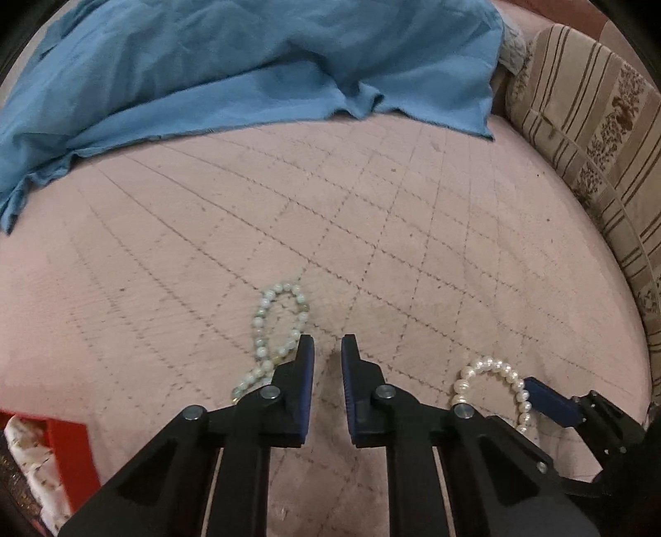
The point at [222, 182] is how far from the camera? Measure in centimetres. The point at [222, 182] sits about 17.9 centimetres away.
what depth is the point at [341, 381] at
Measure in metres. 0.123 metres from the camera.
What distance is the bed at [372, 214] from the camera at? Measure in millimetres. It's about 179 millimetres away.
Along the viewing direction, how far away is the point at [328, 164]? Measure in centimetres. Depth: 20.1 centimetres.
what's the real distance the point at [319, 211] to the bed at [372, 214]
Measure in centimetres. ~3.9 centimetres
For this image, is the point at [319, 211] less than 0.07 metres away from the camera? No.
